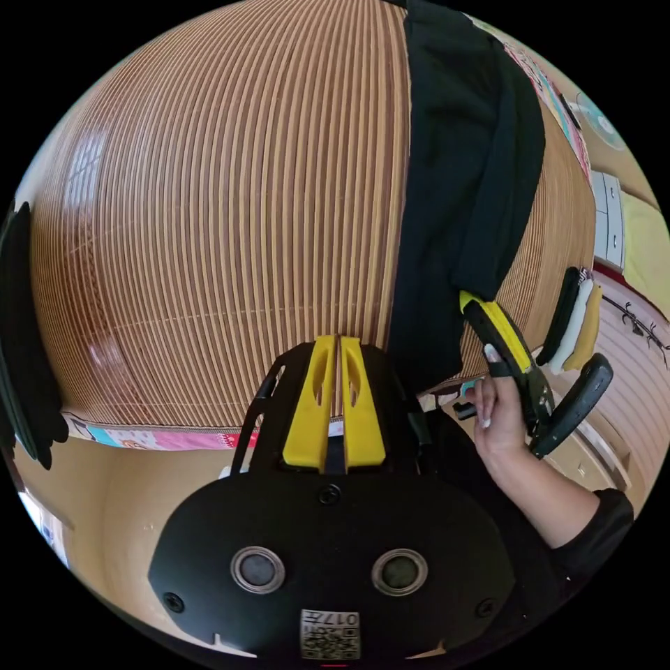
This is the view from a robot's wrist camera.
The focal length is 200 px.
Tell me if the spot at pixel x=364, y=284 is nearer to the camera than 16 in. yes
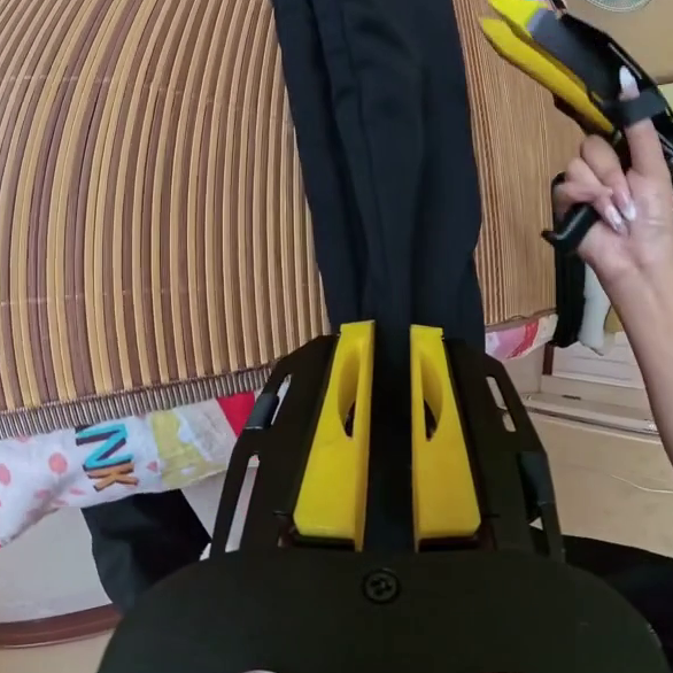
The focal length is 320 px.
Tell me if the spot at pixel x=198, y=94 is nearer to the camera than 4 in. no
